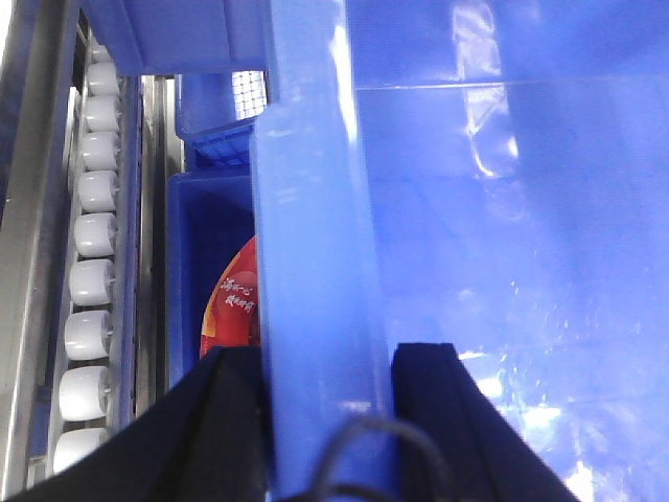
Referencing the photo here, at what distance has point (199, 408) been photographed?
0.278 feet

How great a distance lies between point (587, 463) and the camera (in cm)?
26.2

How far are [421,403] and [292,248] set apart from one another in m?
0.03

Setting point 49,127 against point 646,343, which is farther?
point 49,127

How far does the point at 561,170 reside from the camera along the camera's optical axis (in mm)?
299

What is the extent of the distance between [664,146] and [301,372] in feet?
1.03

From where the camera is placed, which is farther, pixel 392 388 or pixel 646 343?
pixel 646 343

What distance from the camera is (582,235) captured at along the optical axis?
11.32 inches

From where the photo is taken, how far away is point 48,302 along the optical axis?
34.3 centimetres

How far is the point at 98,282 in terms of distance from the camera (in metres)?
0.37

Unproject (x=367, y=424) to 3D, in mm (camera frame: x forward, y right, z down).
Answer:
(88, 8, 33)

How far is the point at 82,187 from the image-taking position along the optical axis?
0.41 m

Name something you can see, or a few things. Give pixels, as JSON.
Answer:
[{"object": "red packet", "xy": [235, 303]}]

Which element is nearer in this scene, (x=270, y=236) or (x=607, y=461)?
(x=270, y=236)

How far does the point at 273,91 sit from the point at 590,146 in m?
0.26

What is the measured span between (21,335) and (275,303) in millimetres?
292

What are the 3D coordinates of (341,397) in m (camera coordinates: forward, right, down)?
(0.088, 0.004, 0.029)

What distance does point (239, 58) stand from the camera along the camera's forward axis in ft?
1.23
